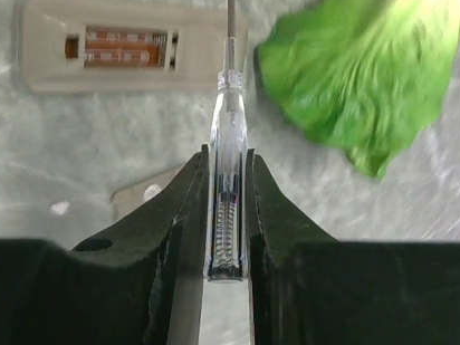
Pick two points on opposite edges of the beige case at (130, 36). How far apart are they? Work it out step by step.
Physical size ≈ 5.0 cm
Edge pixels: (129, 91), (132, 0)
Apparent size = √((132 - 129)² + (91 - 0)²) = 91 px
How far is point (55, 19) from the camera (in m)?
0.204
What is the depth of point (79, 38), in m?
0.212
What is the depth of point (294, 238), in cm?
8.1
